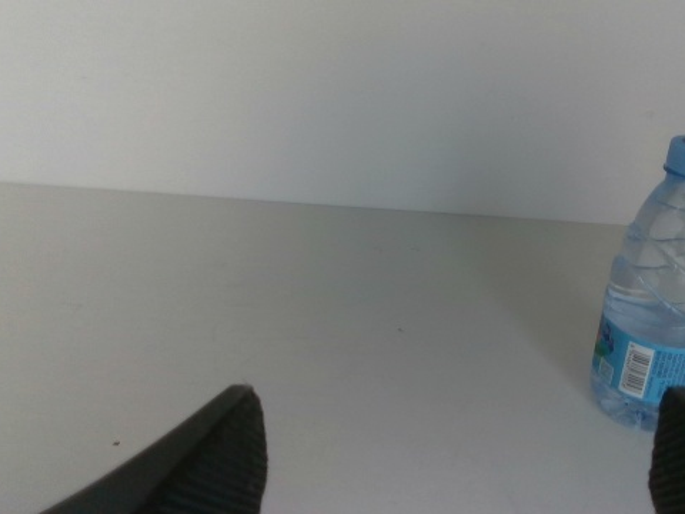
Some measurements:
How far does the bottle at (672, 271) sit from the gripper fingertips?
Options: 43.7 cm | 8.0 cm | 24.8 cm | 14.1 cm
24.8 cm
